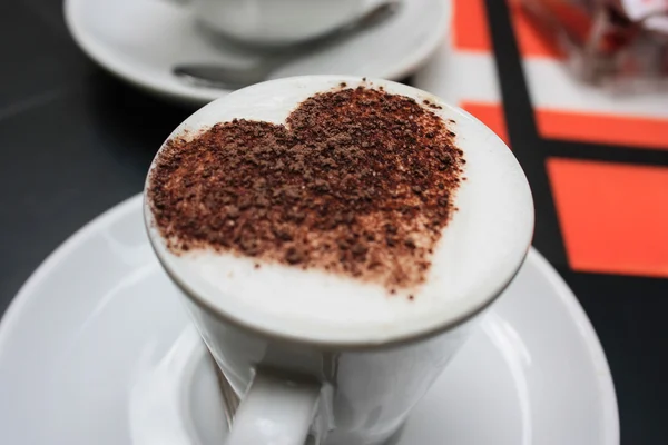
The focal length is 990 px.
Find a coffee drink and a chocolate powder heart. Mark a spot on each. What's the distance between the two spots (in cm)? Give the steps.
Coffee drink: at (336, 210), depth ≈ 20.9 cm
Chocolate powder heart: at (315, 187), depth ≈ 21.2 cm
Difference across the image ≈ 0.7 cm
Depth difference = 21.2 − 20.9 = 0.3 cm
Total distance = √(difference across the image² + depth difference²) = √(0.7² + 0.3²) = 0.8 cm
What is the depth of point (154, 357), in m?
0.26
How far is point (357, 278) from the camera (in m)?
0.20
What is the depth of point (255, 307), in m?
0.19
